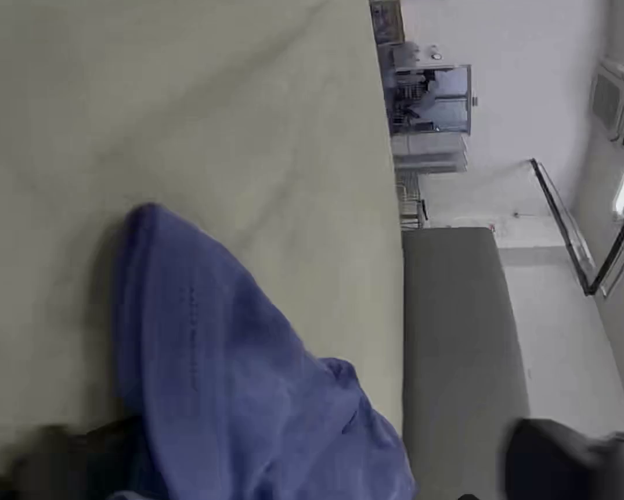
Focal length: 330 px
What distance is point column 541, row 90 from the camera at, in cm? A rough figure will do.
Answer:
577
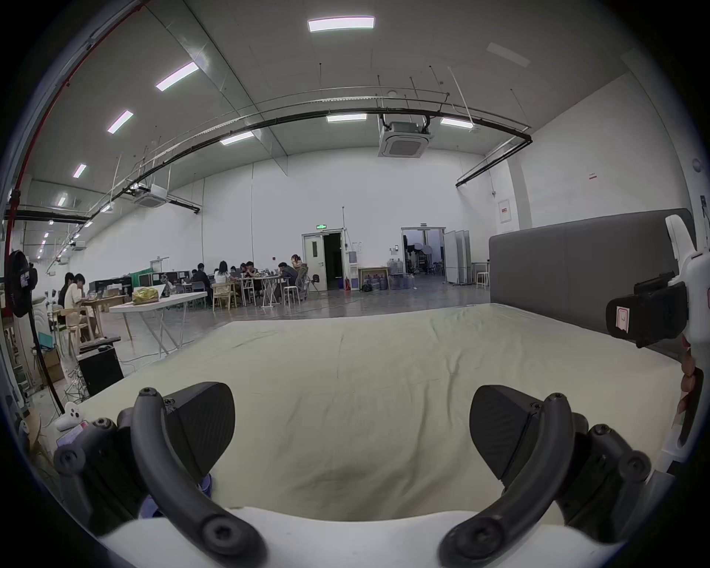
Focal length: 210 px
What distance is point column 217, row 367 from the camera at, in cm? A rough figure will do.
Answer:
65
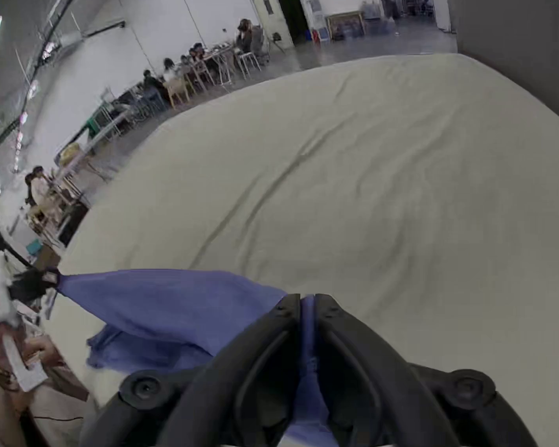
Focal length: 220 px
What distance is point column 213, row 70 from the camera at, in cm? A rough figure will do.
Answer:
462
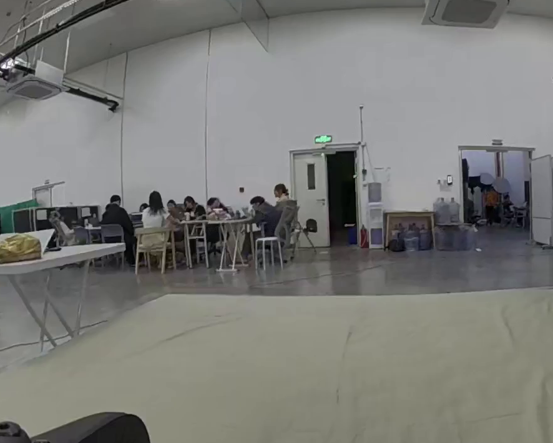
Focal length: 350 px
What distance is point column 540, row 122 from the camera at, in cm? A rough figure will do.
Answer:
616
